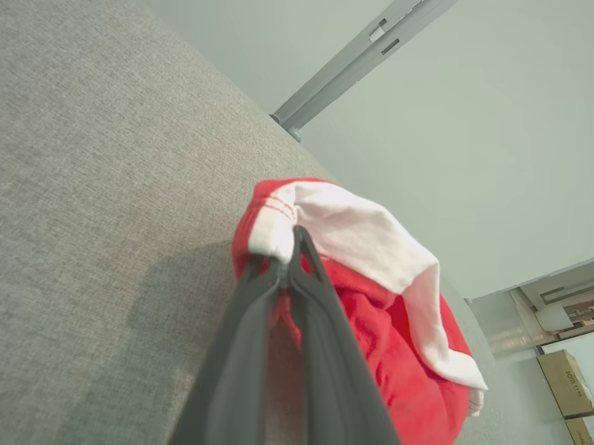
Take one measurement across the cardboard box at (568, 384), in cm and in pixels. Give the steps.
Real size ~ 26.6 cm
Endpoints: (552, 392), (583, 378)
Size in pixels = sqrt((583 - 552)**2 + (392 - 378)**2) = 34 px
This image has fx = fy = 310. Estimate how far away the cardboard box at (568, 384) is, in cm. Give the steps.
Distance = focal length * real size / size in pixels = 310 * 26.6 / 34 = 242.5 cm
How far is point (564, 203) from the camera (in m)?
0.784
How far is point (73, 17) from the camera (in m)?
0.172
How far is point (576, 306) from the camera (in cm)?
362.2
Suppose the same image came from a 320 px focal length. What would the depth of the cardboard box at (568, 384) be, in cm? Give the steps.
Distance = focal length * real size / size in pixels = 320 * 26.6 / 34 = 250.4 cm
